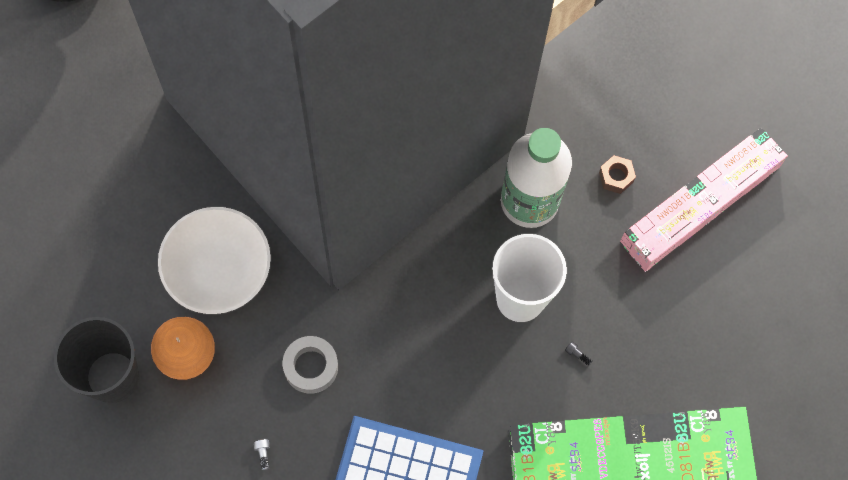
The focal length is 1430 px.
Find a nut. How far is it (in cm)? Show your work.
Location: (622, 166)
Opposite edges: (600, 168), (633, 180)
Size in the image = √((633 − 600)² + (180 − 168)²) = 35 px
Physical size ≈ 3.6 cm
Distance from the camera = focal length × physical size ÷ size in the image = 1430 × 3.6 ÷ 35 = 147.1 cm
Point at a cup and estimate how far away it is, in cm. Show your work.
Location: (527, 276)
Opposite edges: (498, 304), (552, 243)
Size in the image = √((552 − 498)² + (304 − 243)²) = 81 px
Physical size ≈ 8.0 cm
Distance from the camera = focal length × physical size ÷ size in the image = 1430 × 8.0 ÷ 81 = 141.2 cm
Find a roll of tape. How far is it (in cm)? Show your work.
Location: (306, 347)
Opposite edges: (310, 336), (310, 393)
Size in the image = 393 − 336 = 57 px
Physical size ≈ 5.6 cm
Distance from the camera = focal length × physical size ÷ size in the image = 1430 × 5.6 ÷ 57 = 140.5 cm
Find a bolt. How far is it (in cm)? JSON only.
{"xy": [262, 452], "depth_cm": 137.6}
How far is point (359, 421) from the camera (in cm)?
138.5
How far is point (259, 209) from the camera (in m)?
1.464
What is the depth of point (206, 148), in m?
1.484
